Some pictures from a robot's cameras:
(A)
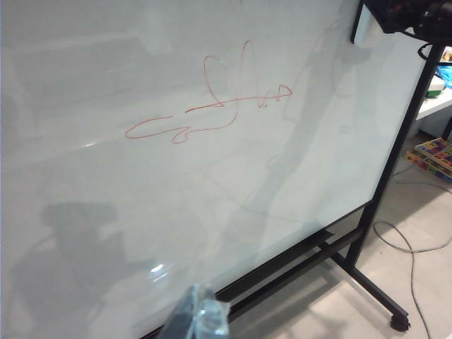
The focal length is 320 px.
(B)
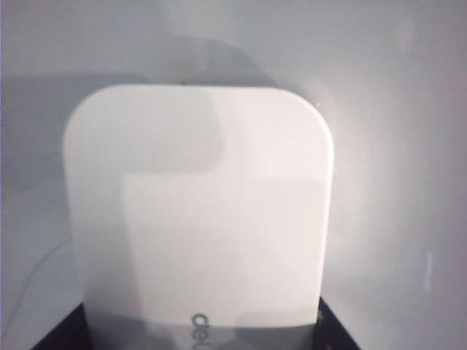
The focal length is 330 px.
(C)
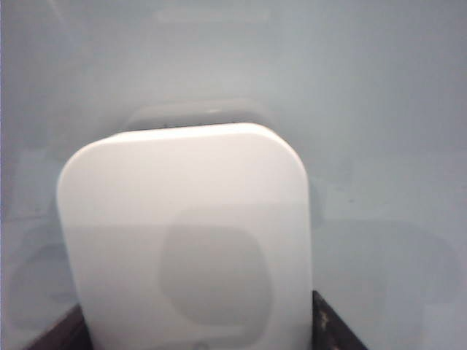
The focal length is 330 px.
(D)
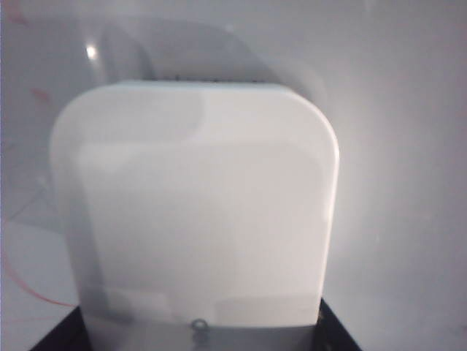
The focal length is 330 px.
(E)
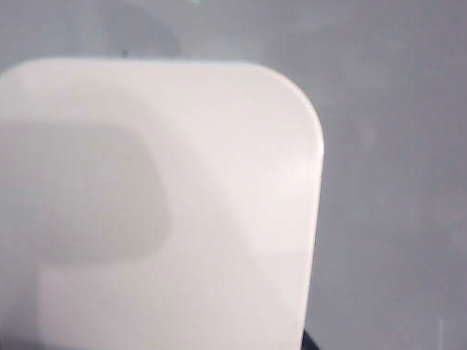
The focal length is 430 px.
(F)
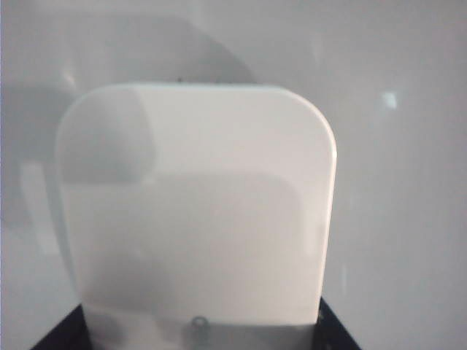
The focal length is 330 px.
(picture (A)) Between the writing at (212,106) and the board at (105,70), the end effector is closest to the board.
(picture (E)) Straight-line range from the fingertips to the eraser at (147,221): 33 mm.
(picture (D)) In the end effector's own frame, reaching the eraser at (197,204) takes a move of 0 mm to the left, 36 mm up and 0 mm back.
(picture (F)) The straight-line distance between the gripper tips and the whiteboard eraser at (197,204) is 34 mm.
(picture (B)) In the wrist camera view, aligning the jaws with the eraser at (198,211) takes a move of 1 mm to the left and 32 mm up.
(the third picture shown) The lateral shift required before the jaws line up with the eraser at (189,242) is 3 mm to the left.
